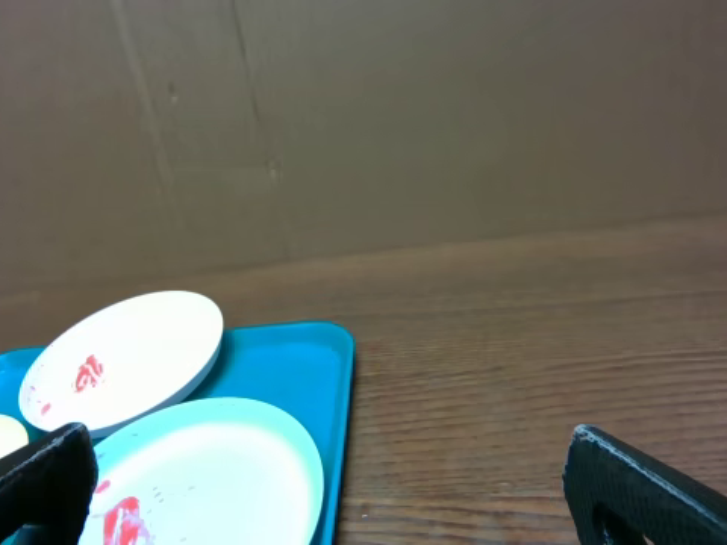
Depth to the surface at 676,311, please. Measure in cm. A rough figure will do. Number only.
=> 43
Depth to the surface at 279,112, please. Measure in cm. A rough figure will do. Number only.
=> 57
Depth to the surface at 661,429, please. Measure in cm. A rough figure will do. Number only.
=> 32
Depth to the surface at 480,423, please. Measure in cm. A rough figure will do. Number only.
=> 34
